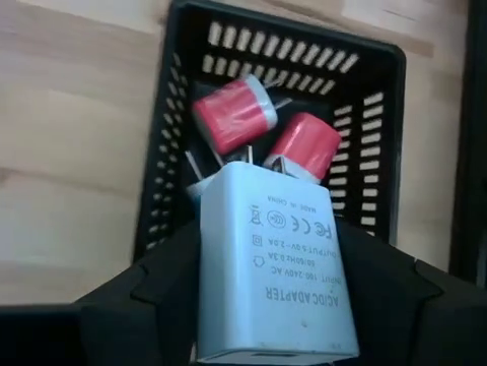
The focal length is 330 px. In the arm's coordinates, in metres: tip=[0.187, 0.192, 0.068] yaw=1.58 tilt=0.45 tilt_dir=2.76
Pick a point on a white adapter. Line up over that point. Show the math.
White adapter: at (276, 320)
Going straight down, the gripper lands at: (273, 237)
Error right in the image ≈ -0.008 m
Error up in the image ≈ -0.016 m
Image right, in the arm's axes = (cos(yaw), sin(yaw)) = (cos(1.58), sin(1.58)) = (-0.009, 1.000)
Image up, in the arm's axes = (-sin(yaw), cos(yaw)) = (-1.000, -0.009)
Move = error right * image right + error up * image up = -0.008 * (-0.009, 1.000) + (-0.016) * (-1.000, -0.009) = (0.016, -0.008) m
Target = tip + move = (0.187, 0.192) + (0.016, -0.008) = (0.203, 0.184) m
Length of the move = sqrt(0.016^2 + (-0.008)^2) = 0.018 m
Already lined up (within 0.02 m)? 0.018 < 0.02, so yes
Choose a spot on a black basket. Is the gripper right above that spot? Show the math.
Black basket: at (339, 71)
Going straight down, the gripper lands at: (273, 237)
Error right in the image ≈ 0.051 m
Error up in the image ≈ 0.079 m
Image right, in the arm's axes = (cos(yaw), sin(yaw)) = (cos(1.58), sin(1.58)) = (-0.009, 1.000)
Image up, in the arm's axes = (-sin(yaw), cos(yaw)) = (-1.000, -0.009)
Move = error right * image right + error up * image up = 0.051 * (-0.009, 1.000) + 0.079 * (-1.000, -0.009) = (-0.079, 0.050) m
Target = tip + move = (0.187, 0.192) + (-0.079, 0.050) = (0.108, 0.242) m
Length of the move = sqrt((-0.079)^2 + 0.050^2) = 0.093 m
Lined up (within 0.02 m)? 0.093 >= 0.02, so no
